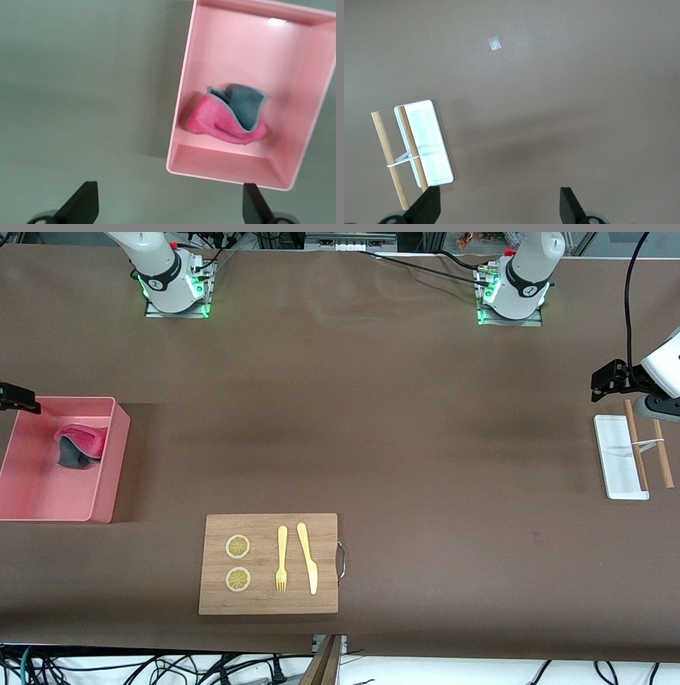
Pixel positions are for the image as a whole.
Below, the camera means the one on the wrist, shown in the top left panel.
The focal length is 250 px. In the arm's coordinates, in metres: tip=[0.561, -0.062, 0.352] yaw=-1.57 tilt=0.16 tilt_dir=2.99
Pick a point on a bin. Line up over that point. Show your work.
Bin: pixel (239, 175)
Where the gripper would land: (186, 81)
Offset right in the image ≈ 0.104 m
Offset up in the image ≈ -0.174 m
Image right, in the arm's axes = (cos(yaw), sin(yaw)) = (cos(-1.57), sin(-1.57)) = (0.001, -1.000)
Image up, in the arm's axes = (-sin(yaw), cos(yaw)) = (1.000, 0.001)
Move = offset right × image right + offset up × image up = 0.104 × (0.001, -1.000) + (-0.174) × (1.000, 0.001) = (-0.174, -0.104) m
Goal = tip + move = (0.561, -0.062) + (-0.174, -0.104) = (0.387, -0.166) m
Distance to move = √((-0.174)² + (-0.104)²) = 0.203 m
Already lined up (within 0.02 m)? 0.203 ≥ 0.02, so no
